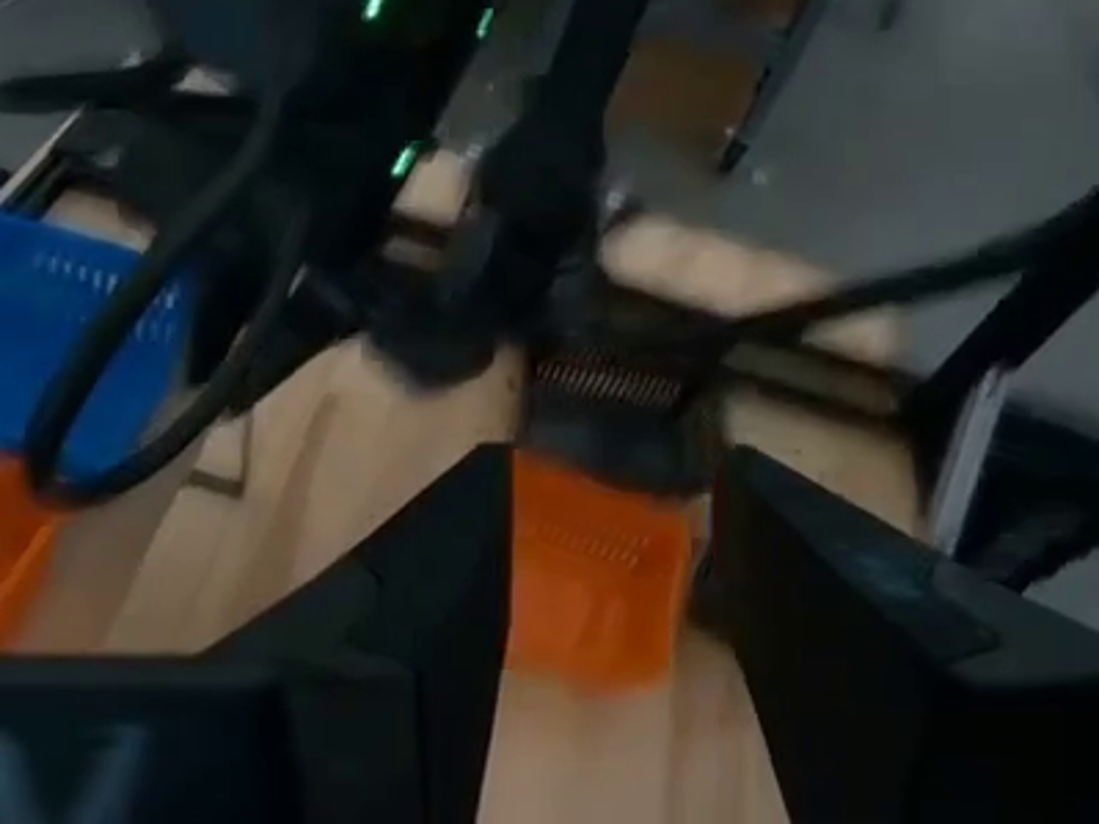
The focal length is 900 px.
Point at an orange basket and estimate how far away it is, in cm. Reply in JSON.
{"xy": [601, 538], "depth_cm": 59.5}
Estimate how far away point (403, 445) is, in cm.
63.3
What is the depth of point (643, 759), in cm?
53.4
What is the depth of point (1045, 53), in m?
3.81
